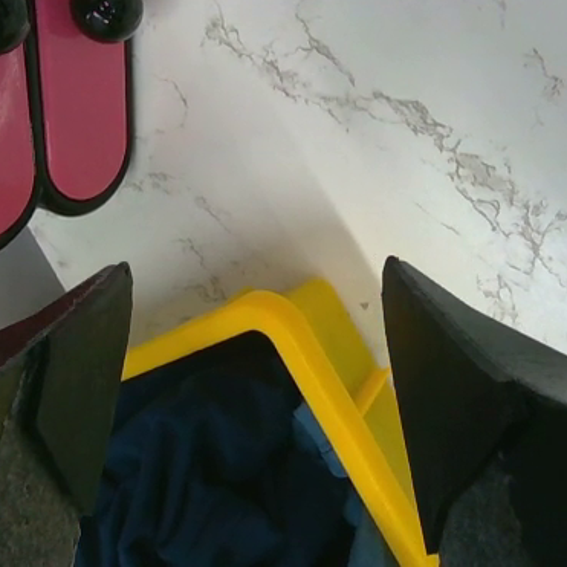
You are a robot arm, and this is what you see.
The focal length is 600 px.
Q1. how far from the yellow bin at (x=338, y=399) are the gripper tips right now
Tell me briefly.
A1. Around 96 mm, I'd say.

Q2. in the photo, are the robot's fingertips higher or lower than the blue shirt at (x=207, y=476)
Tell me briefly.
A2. The robot's fingertips are higher in the photo.

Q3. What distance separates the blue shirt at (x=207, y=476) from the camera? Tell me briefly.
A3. Around 224 mm.

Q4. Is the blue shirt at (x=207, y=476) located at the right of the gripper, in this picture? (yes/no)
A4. no

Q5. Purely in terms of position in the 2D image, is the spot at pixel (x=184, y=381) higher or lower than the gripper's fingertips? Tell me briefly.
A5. The spot at pixel (x=184, y=381) is lower in the 2D image.

